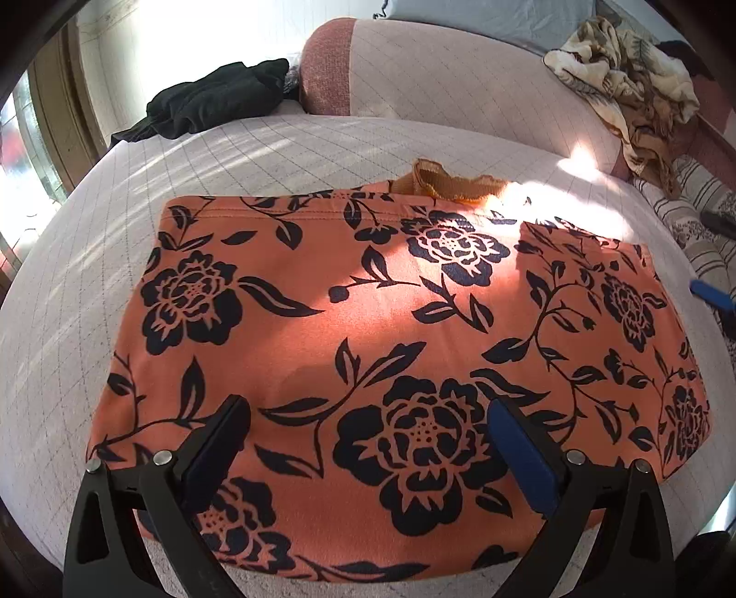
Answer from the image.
**Question:** Depth order question: does the black garment at x=216, y=101 come after the orange flowered cloth at x=368, y=322 going away from the camera? Return a boolean.
**Answer:** True

**Question:** Estimate the camera's range to the tan garment at x=453, y=184. [inches] Leave out the unit.
**Answer:** 9.3

**Question:** What's the camera's distance to the spot at pixel x=545, y=500 in inches? Leave out the unit.
**Answer:** 2.2

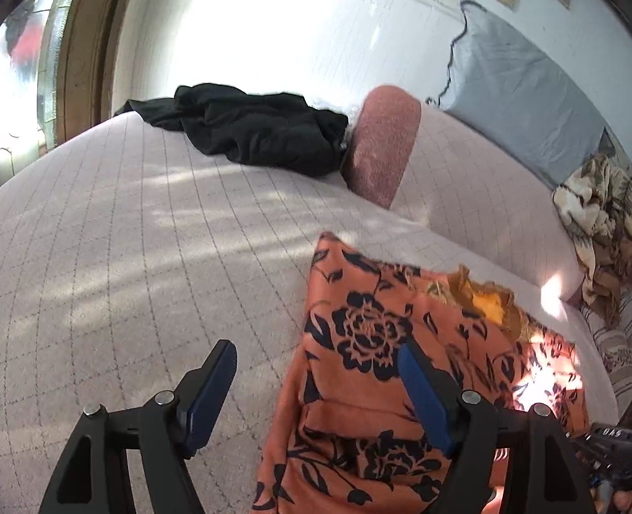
**Question:** Depth order question: does the spot at pixel x=356, y=365 come after the spot at pixel x=515, y=393 going away from the camera? Return a boolean.
**Answer:** False

**Question:** Estimate the camera's range to the bed at x=142, y=244. [inches] Leave out the unit.
**Answer:** 8.3

**Question:** What's the camera's distance to the spot at pixel x=126, y=125 in inches? Leave out the unit.
**Answer:** 14.3

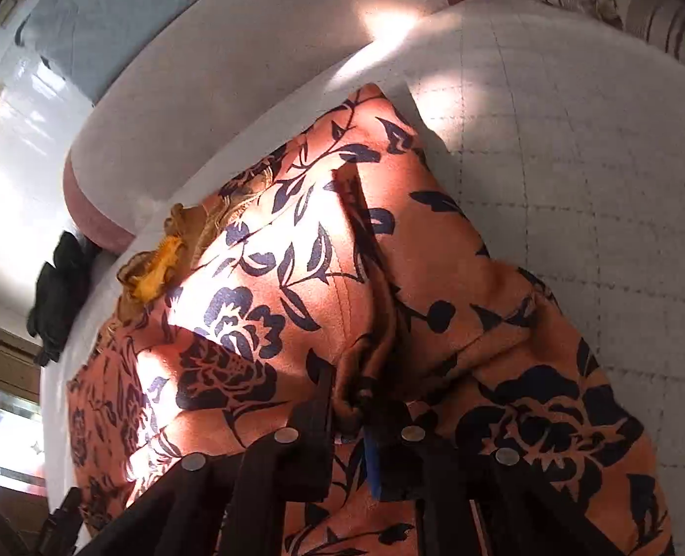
**Question:** Depth order question: does the orange floral garment at x=389, y=266 come after the spot at pixel x=226, y=251 going away from the camera? Return a boolean.
**Answer:** False

**Question:** Estimate the camera's range to the spot at pixel x=371, y=59. [inches] Leave out the unit.
**Answer:** 10.1

**Question:** What's the camera's distance to the spot at pixel x=457, y=319 in inches? Leave out the unit.
**Answer:** 3.5

